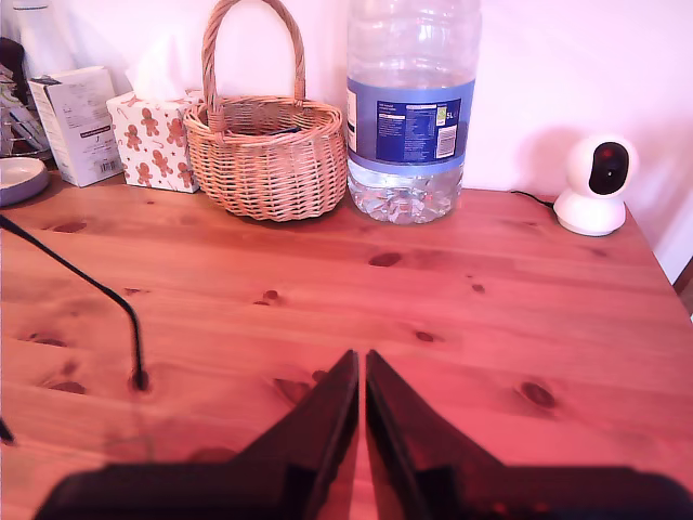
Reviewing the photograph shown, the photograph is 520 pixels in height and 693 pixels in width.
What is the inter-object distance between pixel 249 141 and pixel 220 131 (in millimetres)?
47

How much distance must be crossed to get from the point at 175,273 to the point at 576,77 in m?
0.551

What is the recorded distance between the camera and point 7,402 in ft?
1.303

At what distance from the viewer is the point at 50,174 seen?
0.792 meters

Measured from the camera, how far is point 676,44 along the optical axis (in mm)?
586

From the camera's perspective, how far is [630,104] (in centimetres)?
63.5

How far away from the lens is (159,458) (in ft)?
1.163

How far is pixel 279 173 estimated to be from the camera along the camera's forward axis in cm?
59.5

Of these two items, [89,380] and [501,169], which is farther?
[501,169]

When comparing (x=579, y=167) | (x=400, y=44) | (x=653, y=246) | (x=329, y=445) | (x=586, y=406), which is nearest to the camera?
(x=329, y=445)

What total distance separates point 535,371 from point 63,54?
2.500ft

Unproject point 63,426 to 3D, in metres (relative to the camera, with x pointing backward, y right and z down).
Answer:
(-0.378, -0.223, 0.126)

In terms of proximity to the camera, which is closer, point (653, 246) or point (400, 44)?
point (400, 44)

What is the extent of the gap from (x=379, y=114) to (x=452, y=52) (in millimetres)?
102

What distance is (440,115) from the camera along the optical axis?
1.851 ft

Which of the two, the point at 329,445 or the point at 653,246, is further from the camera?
the point at 653,246

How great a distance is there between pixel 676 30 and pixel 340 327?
1.738ft

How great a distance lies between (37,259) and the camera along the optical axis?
0.580 meters

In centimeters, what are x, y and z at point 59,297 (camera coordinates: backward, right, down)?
(-51.7, -31.0, 3.6)

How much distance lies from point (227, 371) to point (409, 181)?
320 mm

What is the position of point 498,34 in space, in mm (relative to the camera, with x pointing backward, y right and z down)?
(-619, 182, -287)

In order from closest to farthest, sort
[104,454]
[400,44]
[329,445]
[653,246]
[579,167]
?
[329,445] < [104,454] < [400,44] < [579,167] < [653,246]

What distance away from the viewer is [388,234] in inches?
24.78
